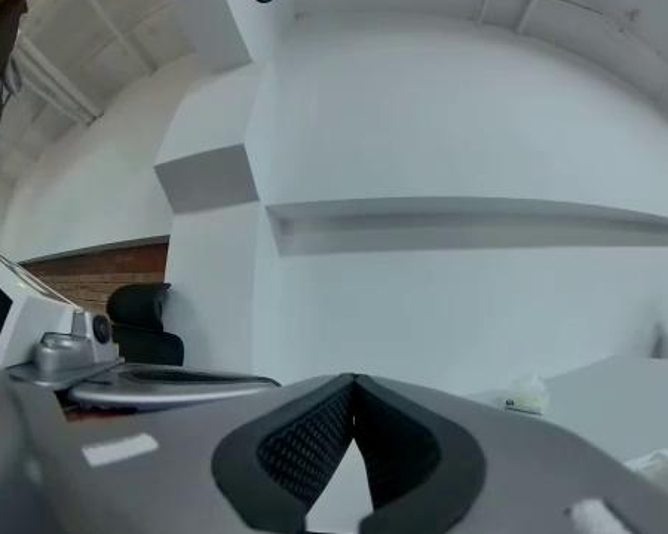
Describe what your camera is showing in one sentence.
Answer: A dark gripper with textured inner pads points over a grey surface, with tall white walls, a patch of brick, a black chair-like object and part of a grey and white device in the background.
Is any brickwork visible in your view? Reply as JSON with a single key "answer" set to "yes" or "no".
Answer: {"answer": "yes"}
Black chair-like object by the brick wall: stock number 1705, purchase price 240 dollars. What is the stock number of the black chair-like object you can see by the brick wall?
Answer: Stock number 1705
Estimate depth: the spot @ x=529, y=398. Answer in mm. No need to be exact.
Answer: ~456 mm
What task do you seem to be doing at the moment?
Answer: No clear task can be made out, as my gripper is over a grey surface and isn't visibly holding anything.
